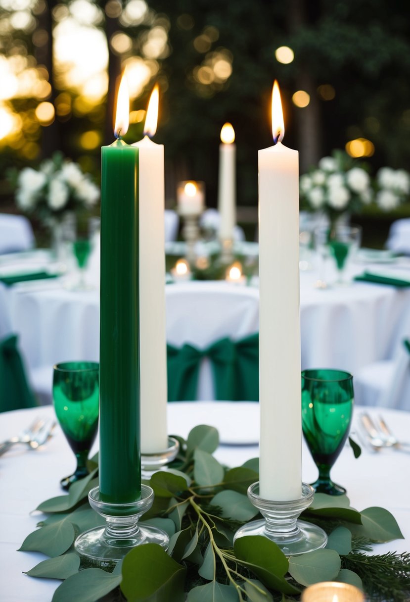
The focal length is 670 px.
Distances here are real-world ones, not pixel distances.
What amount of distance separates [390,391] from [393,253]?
1200 mm

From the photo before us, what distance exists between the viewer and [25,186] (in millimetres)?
3326

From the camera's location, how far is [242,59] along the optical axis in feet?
44.3

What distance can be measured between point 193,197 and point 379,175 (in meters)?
1.75

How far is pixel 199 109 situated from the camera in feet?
48.3

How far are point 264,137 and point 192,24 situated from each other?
11.3ft

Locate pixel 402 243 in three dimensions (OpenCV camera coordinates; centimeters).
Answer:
(155, -45, 525)

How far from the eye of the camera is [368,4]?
43.5 feet

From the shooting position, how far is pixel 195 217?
3330 millimetres

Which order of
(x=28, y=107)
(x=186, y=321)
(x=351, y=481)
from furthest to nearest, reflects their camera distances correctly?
(x=28, y=107) > (x=186, y=321) > (x=351, y=481)

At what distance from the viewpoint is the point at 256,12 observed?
1330 cm

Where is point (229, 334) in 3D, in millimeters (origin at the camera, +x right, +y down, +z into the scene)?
(91, 125, 2473)

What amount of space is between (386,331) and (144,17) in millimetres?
13166

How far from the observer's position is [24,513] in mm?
903

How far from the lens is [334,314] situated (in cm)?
243

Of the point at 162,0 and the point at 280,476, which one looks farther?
the point at 162,0

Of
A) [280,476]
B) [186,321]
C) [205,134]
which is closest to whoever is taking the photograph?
[280,476]

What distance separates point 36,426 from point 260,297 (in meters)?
0.69

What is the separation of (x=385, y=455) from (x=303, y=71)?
1315cm

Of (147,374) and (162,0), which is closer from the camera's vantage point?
(147,374)

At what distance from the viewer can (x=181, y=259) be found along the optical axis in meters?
3.01

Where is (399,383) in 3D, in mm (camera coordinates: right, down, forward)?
(692, 292, 2375)

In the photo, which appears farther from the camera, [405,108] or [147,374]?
[405,108]
